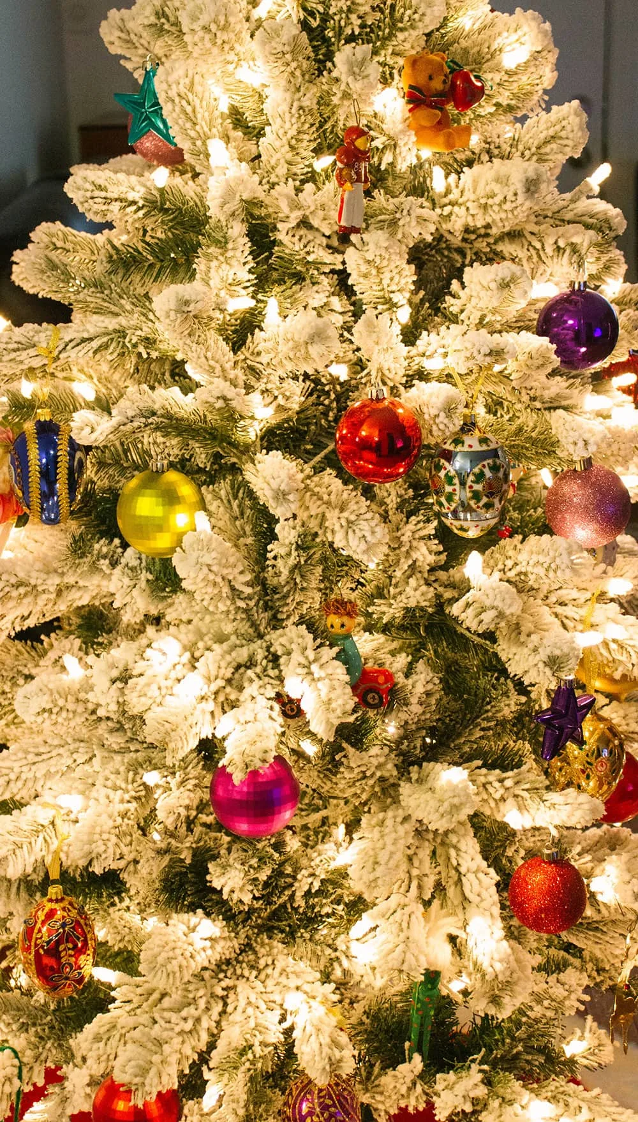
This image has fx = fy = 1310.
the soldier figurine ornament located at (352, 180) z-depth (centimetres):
94.4
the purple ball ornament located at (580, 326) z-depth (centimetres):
97.7
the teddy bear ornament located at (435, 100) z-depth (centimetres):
95.5
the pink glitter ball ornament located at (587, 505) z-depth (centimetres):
98.9
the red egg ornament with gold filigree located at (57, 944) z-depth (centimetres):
99.3
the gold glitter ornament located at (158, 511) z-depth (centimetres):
97.7
